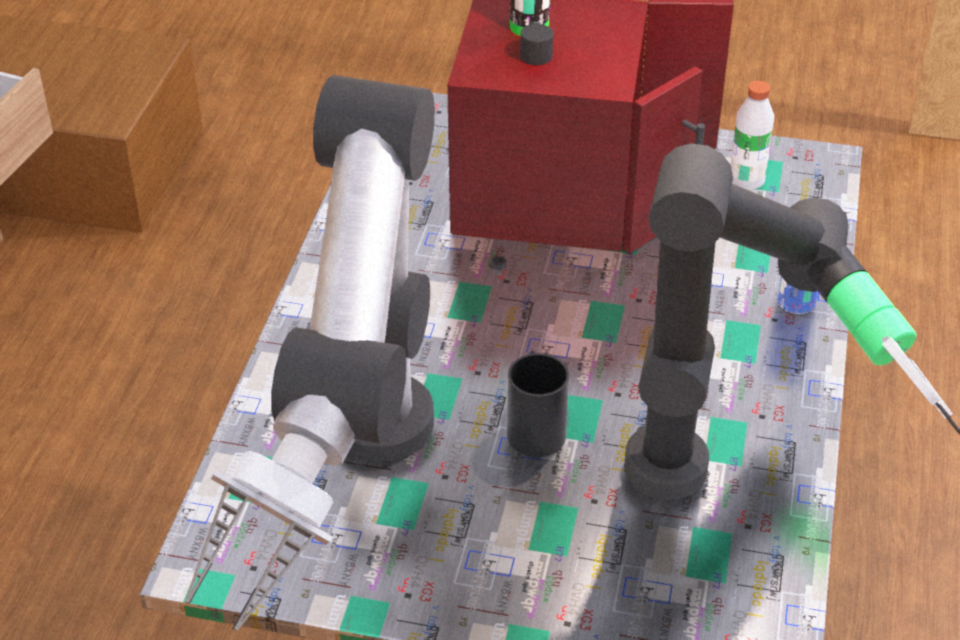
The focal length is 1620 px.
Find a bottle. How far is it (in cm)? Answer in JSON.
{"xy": [752, 138], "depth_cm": 236.4}
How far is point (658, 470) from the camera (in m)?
1.969
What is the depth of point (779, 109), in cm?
365.8
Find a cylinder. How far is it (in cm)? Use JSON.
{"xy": [536, 44], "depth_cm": 218.6}
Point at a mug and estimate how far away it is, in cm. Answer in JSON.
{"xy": [533, 412], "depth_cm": 197.8}
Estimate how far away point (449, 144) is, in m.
2.244
